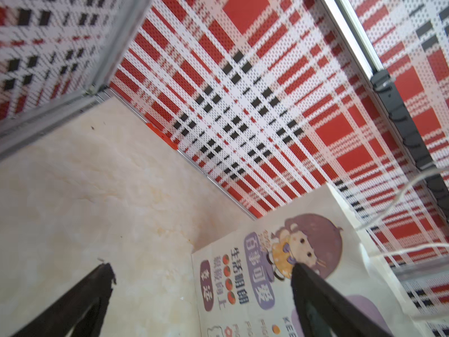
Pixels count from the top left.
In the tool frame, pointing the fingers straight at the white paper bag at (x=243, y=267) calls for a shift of 0.07 metres right and 0.17 metres down.
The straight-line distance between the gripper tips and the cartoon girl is 0.19 metres.
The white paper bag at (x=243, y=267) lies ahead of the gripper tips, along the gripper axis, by 0.13 metres.
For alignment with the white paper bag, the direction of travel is right.
